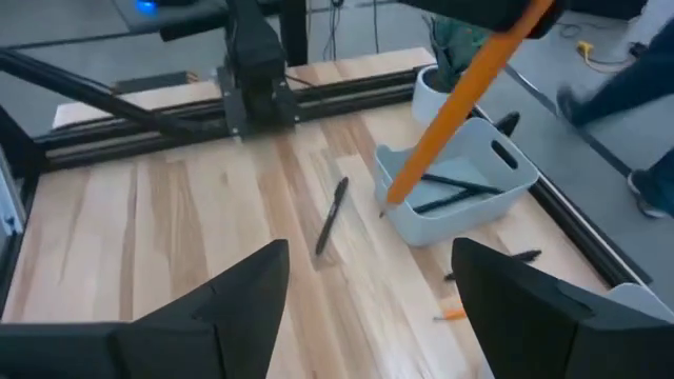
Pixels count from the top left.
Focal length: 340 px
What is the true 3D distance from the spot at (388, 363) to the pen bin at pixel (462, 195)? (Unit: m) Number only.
0.267
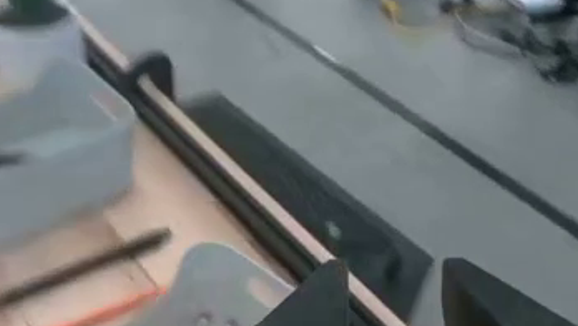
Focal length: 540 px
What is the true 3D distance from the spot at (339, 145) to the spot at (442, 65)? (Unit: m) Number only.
0.897
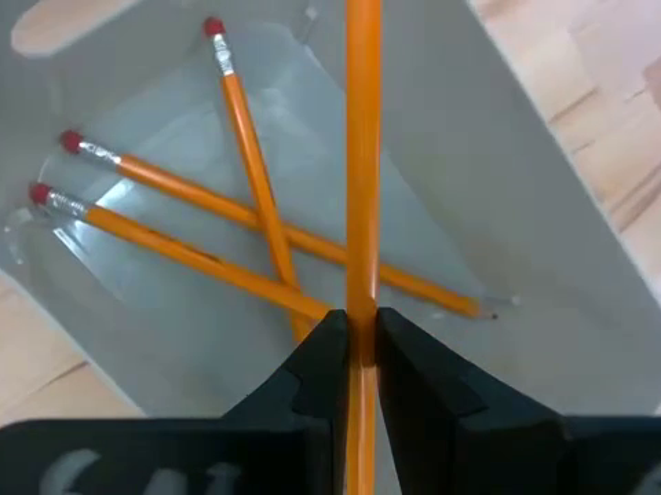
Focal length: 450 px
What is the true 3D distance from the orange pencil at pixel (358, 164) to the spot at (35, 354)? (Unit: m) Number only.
0.142
